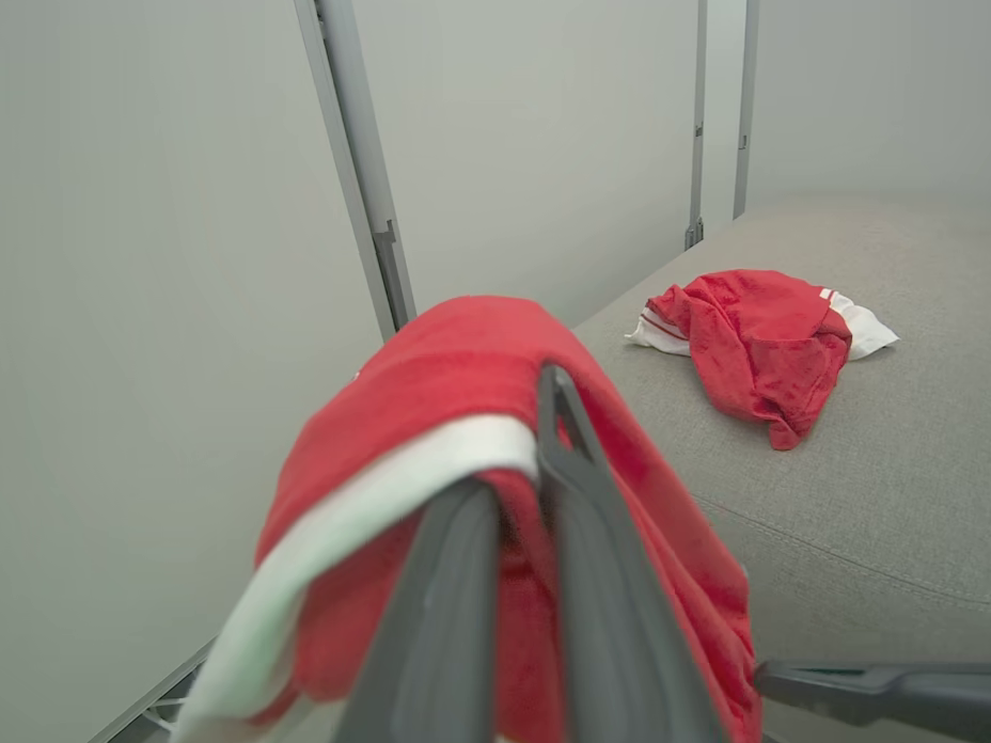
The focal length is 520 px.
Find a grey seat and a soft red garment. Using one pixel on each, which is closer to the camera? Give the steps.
Grey seat: pixel (882, 522), depth ~ 38.1 cm
Soft red garment: pixel (758, 322), depth ~ 48.9 cm
Comparison: 38.1 < 48.9
Closer to the camera: grey seat
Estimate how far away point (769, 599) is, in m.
0.403
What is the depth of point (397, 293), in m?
0.797
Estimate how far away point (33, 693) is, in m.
0.507
